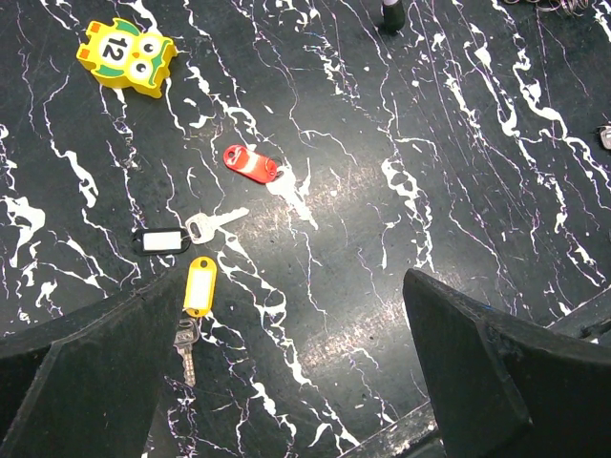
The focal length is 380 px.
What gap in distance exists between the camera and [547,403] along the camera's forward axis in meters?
0.065

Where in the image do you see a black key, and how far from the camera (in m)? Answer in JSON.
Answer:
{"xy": [159, 239], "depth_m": 0.307}

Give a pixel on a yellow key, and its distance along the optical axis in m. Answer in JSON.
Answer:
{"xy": [199, 284], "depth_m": 0.305}

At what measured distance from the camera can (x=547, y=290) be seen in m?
0.342

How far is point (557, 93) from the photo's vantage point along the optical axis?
37.2 cm

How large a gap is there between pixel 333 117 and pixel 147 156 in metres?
0.168

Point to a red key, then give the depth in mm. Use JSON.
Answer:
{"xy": [250, 162], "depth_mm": 323}

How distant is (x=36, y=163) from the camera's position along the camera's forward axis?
30.8cm

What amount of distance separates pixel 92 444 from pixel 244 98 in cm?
30.2

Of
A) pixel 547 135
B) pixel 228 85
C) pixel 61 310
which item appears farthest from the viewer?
pixel 547 135

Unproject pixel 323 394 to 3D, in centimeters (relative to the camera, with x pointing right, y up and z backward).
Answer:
(2.0, -13.4, -30.8)

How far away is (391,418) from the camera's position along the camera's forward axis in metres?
0.311

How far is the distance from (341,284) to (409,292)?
180mm

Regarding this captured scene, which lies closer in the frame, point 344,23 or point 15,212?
point 15,212

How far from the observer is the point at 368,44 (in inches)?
14.03

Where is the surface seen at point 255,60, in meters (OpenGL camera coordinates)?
(-0.040, 0.157, -0.341)

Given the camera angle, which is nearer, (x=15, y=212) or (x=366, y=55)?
(x=15, y=212)

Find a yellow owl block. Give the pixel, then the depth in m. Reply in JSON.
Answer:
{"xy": [127, 56], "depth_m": 0.310}

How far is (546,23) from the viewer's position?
38.2 cm

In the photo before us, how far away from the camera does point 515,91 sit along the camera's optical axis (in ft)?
1.203

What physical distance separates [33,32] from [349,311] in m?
0.366
